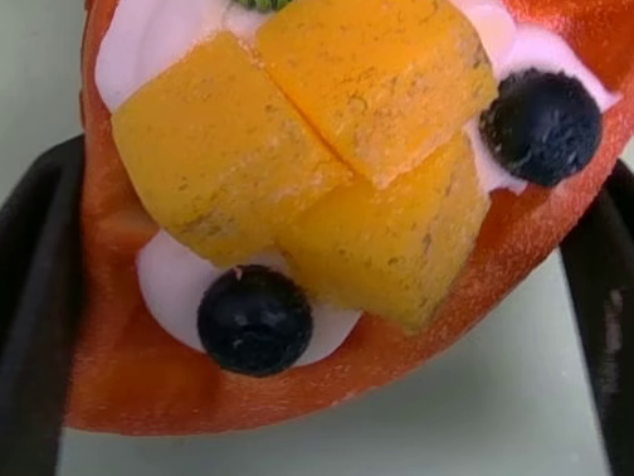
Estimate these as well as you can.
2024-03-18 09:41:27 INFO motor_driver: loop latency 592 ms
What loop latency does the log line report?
The log line reports a loop latency of 592 ms.
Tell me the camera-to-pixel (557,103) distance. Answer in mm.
About 88 millimetres.
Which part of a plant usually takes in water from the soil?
The roots usually take in water from the soil.
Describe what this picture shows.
A close-up of what looks like an orange-brown pastry or a toy one, topped with white cream, yellow-orange chunks and dark round berries, between two black gripper fingers on a pale surface.
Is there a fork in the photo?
No, there isn't.
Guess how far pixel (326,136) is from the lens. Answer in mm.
That's 77 millimetres.
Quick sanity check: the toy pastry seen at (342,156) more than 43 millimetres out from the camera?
yes
